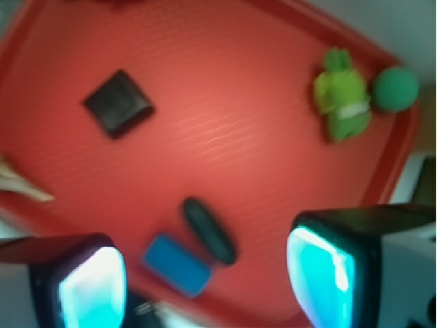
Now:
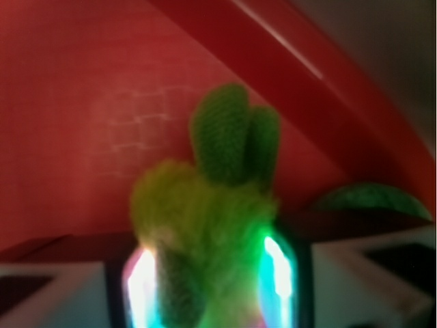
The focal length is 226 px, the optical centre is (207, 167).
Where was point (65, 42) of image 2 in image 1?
[265, 55]
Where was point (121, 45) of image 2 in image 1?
[281, 53]
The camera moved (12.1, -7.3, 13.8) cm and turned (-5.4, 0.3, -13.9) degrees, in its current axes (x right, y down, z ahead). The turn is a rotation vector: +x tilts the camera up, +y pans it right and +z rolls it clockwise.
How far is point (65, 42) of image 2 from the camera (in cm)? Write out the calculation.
Match in image 1: (265, 55)
Lens distortion: too large to triangulate
Estimated depth ~ 6.2 cm
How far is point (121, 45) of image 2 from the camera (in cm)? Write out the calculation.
Match in image 1: (281, 53)
Lens distortion: small
Corrected for the turn = (281, 53) rotated by (5.4, -0.3, 13.9) degrees = (312, 48)
Parallax in x = 312 - 121 = 191 px
Pixels from centre = 312 - 207 = 105 px
Depth = (focal length * move right - pixels from centre * move ahead) / parallax = (226 * 12.1 - 105 * 13.8) / 191 = (2734.6 - 1449) / 191 = 1285.6 / 191 = 6.7 cm
